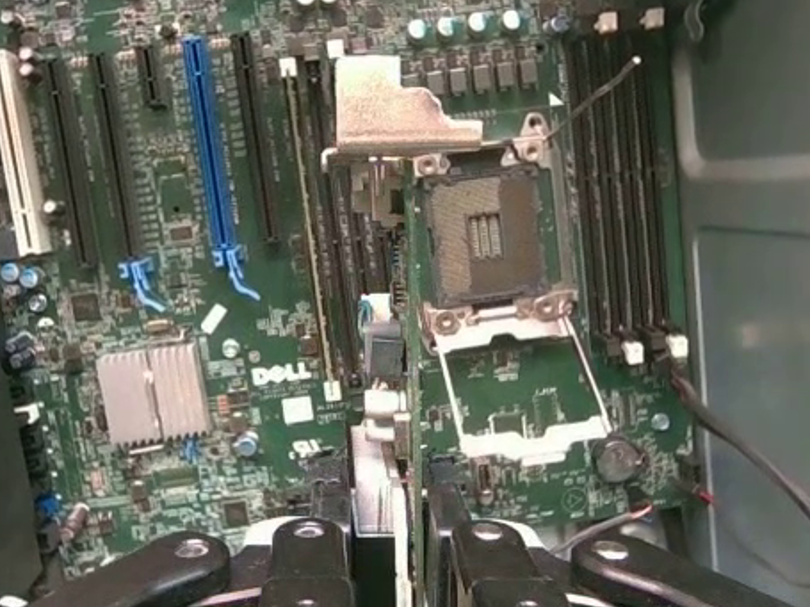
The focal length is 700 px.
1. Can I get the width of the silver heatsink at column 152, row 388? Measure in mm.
Roughly 44 mm.
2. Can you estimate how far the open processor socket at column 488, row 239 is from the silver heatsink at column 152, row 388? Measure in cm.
Around 16.4 cm.
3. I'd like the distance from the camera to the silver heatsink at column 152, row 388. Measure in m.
0.309 m or so.
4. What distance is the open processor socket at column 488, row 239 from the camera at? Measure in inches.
Somewhere near 12.5 in.
